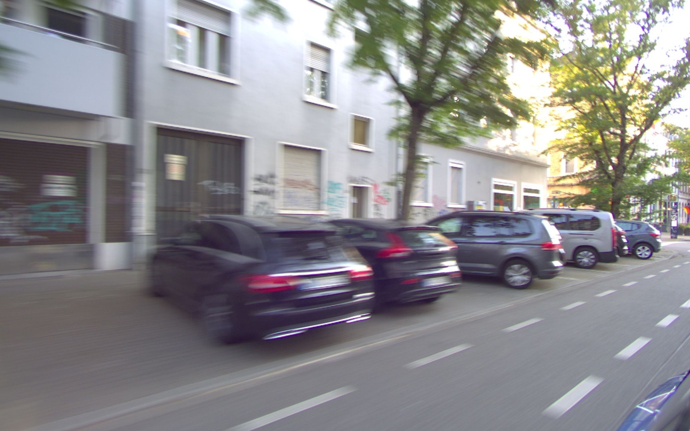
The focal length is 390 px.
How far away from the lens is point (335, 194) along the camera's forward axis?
43.2ft

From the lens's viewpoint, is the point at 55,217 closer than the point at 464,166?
Yes

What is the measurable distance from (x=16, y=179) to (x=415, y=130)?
818 centimetres

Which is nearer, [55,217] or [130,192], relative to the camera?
[55,217]

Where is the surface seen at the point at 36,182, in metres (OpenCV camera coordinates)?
(-6.39, -0.66, 7.91)

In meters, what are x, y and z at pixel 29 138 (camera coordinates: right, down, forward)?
(-6.48, -1.52, 7.83)

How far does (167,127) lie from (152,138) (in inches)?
17.5

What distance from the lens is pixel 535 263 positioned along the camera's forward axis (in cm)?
858

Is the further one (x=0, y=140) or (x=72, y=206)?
(x=72, y=206)

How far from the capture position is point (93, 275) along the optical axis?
8054 millimetres

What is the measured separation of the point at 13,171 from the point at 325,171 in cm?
798

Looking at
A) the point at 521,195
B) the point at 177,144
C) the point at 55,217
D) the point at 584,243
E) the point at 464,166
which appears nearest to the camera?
the point at 55,217

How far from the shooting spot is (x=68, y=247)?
8295 millimetres

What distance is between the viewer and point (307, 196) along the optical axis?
12547 mm

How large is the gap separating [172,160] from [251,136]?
2.30 meters

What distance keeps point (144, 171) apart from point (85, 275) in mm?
2606

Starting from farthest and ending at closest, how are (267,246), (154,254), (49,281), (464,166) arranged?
(464,166), (49,281), (154,254), (267,246)

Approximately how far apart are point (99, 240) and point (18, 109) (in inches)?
116

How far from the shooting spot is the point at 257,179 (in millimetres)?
11179

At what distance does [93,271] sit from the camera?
8444 millimetres

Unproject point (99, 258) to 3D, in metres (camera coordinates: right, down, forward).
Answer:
(-5.53, 0.92, 8.61)

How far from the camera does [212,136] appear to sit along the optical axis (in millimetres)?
10488

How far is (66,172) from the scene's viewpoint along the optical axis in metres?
8.24
